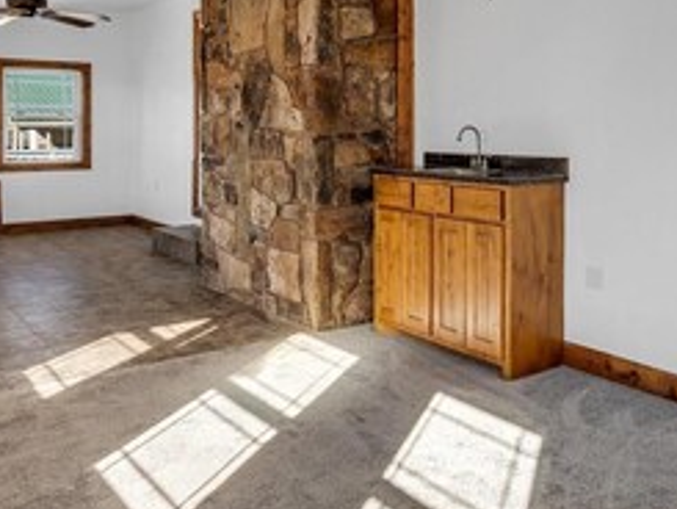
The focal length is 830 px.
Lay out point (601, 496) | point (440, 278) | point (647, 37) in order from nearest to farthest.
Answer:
point (601, 496), point (647, 37), point (440, 278)

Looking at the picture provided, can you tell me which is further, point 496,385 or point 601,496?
point 496,385

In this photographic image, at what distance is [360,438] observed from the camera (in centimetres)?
369

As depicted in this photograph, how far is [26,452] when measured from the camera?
12.3ft

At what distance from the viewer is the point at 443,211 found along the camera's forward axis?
4.65 metres

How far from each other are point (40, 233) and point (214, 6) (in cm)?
501

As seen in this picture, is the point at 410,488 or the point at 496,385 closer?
the point at 410,488

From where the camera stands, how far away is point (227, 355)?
16.6 ft

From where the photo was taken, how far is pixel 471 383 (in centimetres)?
433

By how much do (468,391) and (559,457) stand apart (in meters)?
0.90

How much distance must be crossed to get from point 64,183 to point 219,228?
15.4 feet

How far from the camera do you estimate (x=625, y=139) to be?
4013 mm

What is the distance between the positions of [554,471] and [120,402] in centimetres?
214

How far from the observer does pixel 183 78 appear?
360 inches

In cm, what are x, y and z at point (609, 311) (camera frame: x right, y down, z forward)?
(141, 29, 423)

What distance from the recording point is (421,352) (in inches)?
194

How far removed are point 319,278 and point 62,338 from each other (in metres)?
1.63

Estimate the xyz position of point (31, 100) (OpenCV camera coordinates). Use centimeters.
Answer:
(-363, -190, 1046)

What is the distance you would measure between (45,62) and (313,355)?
6985mm

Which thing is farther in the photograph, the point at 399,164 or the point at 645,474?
the point at 399,164

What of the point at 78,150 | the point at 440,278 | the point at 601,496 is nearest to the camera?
the point at 601,496

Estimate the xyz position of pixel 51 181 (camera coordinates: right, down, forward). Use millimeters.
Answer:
(-3385, -940, 10535)

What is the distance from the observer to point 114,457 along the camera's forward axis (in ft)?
11.9
